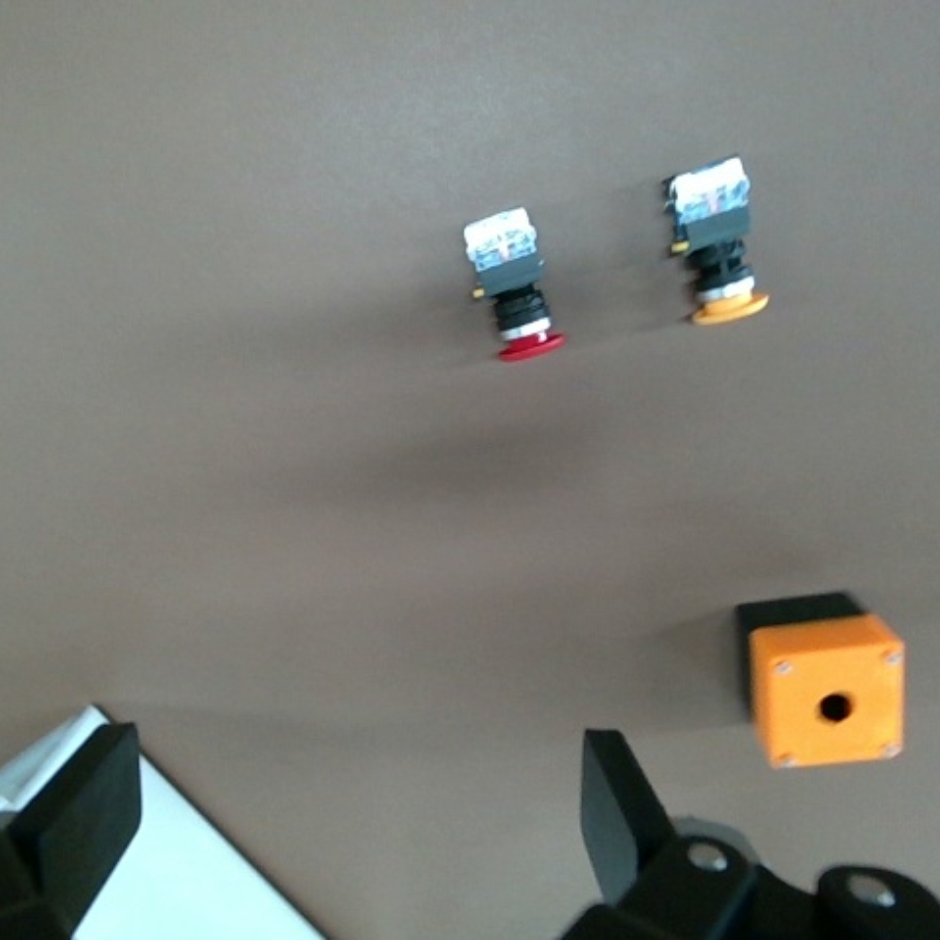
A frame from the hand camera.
**Question:** How much do the fingers need to go left or right to get in line with the orange box at <825, 664>? No need to be exact.
**Answer:** 25 centimetres to the right.

**Question:** Distance from the jaw tips to the orange box at <825, 664> along the approach axis? No need to be exact.
**Answer:** 26 centimetres.

